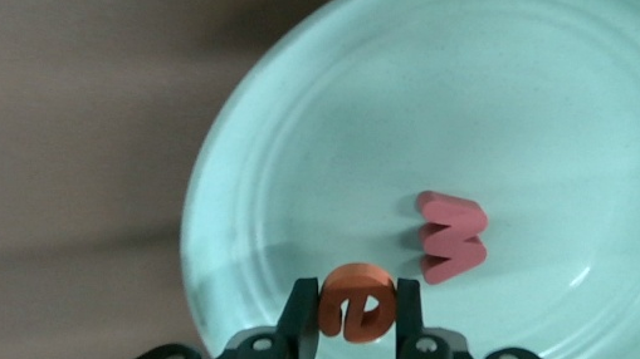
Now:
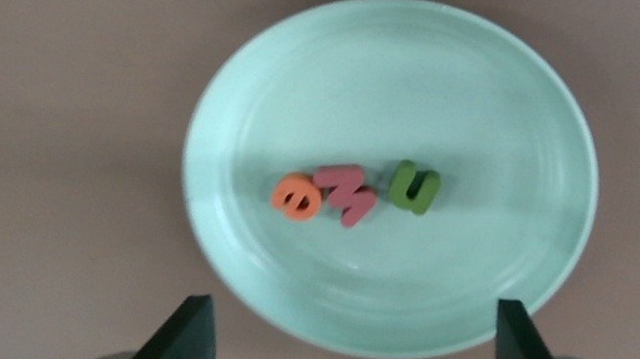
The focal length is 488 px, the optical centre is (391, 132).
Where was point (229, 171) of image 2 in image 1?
[249, 277]
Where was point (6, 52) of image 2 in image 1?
out of view
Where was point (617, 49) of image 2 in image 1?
out of view
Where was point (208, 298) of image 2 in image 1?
on the gripper
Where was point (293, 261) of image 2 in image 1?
out of view
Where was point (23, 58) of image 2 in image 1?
out of view
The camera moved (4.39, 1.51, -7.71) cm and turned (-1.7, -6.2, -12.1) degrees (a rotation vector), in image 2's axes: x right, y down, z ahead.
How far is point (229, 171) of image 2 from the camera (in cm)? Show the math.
In image 1: (249, 277)
Lens distortion: small
With the camera's turn undone = (249, 277) rotated by (1.7, 6.2, 12.1) degrees = (281, 231)
Parallax in y = 231 - 171 = 60 px
Pixels from centre = 231 - 132 = 99 px
Depth = (focal length * move down - pixels from centre * move ahead) / parallax = (488 * 1.51 - 99 * (-7.71)) / 60 = (736.88 - (-763.29)) / 60 = 1500.17 / 60 = 25.0 cm
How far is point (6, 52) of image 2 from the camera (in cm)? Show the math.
In image 1: out of view, so can't triangulate
Depth by eye ~ 24.5 cm
